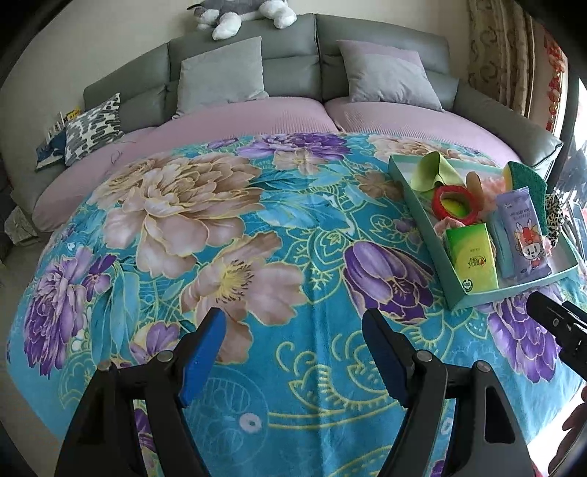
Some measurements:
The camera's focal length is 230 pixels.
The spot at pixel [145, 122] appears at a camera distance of 846 mm.
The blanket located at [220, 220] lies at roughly 249 mm from the camera.
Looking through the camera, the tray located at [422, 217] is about 208 mm away.
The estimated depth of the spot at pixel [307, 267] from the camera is 202 mm.
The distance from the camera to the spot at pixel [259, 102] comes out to 650 mm.
